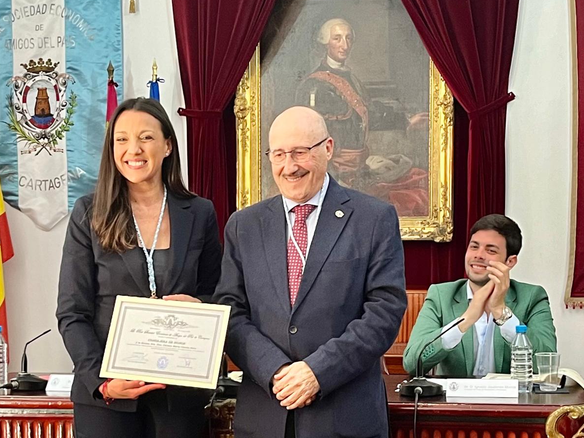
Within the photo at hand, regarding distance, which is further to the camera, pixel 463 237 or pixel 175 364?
pixel 463 237

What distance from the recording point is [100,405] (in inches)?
91.4

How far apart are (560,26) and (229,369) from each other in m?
2.91

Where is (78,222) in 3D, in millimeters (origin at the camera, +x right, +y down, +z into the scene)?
(-610, 10, 2464)

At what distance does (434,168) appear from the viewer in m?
5.43

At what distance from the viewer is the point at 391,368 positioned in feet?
16.7

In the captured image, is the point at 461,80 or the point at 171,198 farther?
the point at 461,80

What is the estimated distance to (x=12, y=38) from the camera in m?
5.82

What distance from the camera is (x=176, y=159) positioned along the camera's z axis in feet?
8.52

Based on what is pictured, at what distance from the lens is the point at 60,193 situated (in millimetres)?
5759

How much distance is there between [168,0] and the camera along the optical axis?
18.7 feet

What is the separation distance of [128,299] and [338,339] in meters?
0.58

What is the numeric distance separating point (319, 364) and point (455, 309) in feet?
4.33

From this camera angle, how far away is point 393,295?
232 centimetres

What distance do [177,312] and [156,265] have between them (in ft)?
0.63

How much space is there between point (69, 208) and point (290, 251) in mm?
3700

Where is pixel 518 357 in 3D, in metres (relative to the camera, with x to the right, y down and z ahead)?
(0.78, 0.48, 2.99)

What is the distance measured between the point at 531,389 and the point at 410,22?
3145 millimetres

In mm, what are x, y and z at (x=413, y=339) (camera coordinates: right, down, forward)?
(465, 462, 3329)

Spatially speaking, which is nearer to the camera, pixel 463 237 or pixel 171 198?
pixel 171 198

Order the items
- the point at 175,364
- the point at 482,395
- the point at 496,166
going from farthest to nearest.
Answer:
1. the point at 496,166
2. the point at 482,395
3. the point at 175,364

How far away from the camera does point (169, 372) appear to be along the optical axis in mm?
2299

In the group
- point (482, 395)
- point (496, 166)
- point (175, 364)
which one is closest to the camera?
point (175, 364)
